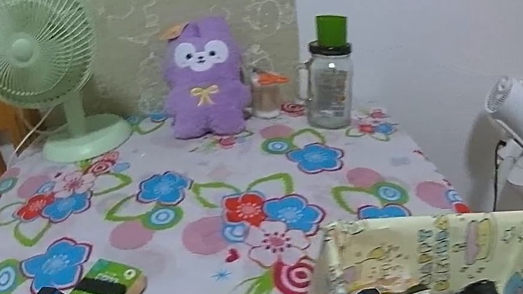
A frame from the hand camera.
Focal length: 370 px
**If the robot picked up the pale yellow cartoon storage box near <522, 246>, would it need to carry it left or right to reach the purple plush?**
left

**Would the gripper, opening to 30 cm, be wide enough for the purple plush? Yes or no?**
yes

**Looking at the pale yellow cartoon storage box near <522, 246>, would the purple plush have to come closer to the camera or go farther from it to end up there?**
closer

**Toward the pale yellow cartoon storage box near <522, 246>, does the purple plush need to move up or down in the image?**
down

